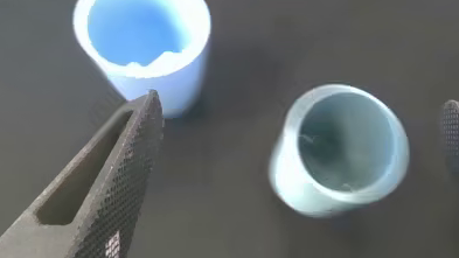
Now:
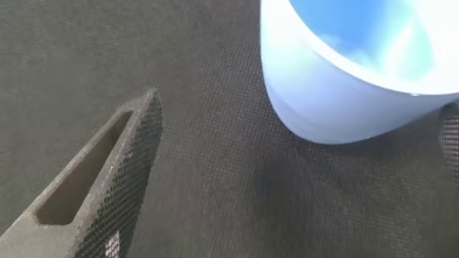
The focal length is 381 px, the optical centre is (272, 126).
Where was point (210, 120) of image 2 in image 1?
[92, 112]
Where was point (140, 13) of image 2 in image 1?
[43, 57]
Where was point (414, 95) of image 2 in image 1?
[141, 73]
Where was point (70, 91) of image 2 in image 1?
[4, 108]
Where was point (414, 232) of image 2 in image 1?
[218, 156]
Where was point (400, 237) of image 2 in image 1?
[210, 159]
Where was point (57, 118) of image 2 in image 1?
out of view
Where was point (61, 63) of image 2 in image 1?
out of view
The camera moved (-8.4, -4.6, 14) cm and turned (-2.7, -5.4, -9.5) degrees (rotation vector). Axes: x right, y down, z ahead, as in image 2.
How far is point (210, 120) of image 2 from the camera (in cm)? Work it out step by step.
Match in image 1: (92, 112)
Lens distortion: small
Corrected for the turn = (92, 112) rotated by (2.7, 5.4, 9.5) degrees = (139, 69)
Disparity in x = 139 - 210 = -71 px
Pixels from centre = 139 - 272 = -133 px
Depth = (focal length * move right - pixels from centre * move ahead) / disparity = (381 * (-8.4) - (-133) * 14) / (-71) = (-3200.4 - (-1862)) / (-71) = -1338.4 / (-71) = 18.9 cm
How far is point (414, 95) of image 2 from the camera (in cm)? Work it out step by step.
Match in image 1: (141, 73)
Lens distortion: small
Corrected for the turn = (141, 73) rotated by (2.7, 5.4, 9.5) degrees = (191, 39)
Disparity in x = 191 - 414 = -223 px
Pixels from centre = 191 - 272 = -81 px
Depth = (focal length * move right - pixels from centre * move ahead) / disparity = (381 * (-8.4) - (-81) * 14) / (-223) = (-3200.4 - (-1134)) / (-223) = -2066.4 / (-223) = 9.3 cm
